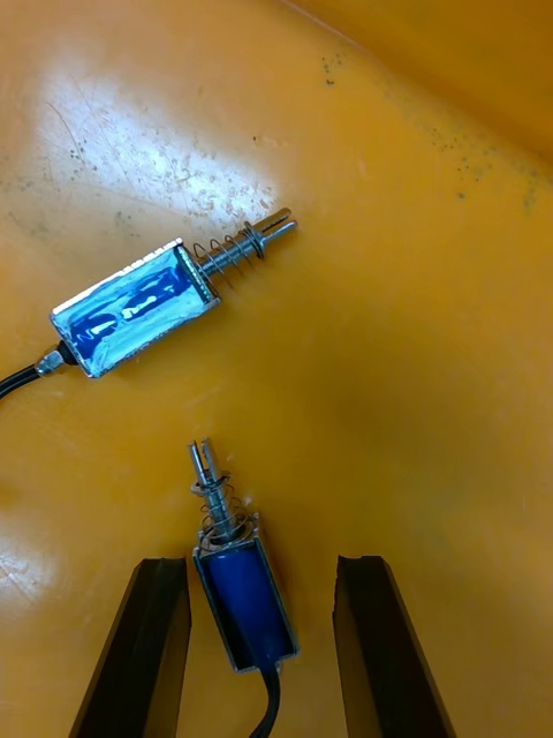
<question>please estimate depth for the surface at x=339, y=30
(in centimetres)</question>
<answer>9.6 centimetres.</answer>
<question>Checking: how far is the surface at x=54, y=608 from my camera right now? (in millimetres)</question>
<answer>About 111 millimetres from the camera.</answer>
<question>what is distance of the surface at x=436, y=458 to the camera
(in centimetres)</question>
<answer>About 10.9 centimetres from the camera.</answer>
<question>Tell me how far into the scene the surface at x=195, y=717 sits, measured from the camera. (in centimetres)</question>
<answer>It's about 11.5 centimetres away.</answer>
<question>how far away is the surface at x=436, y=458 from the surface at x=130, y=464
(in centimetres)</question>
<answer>7.3 centimetres or so.</answer>
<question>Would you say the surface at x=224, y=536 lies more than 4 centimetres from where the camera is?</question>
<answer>Yes.</answer>
